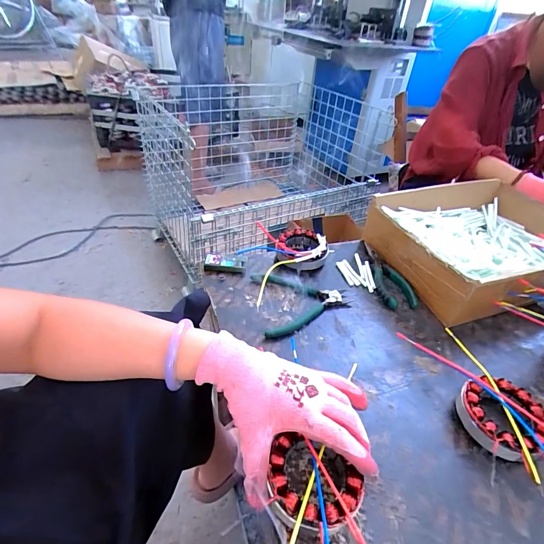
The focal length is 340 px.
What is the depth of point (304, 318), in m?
0.494
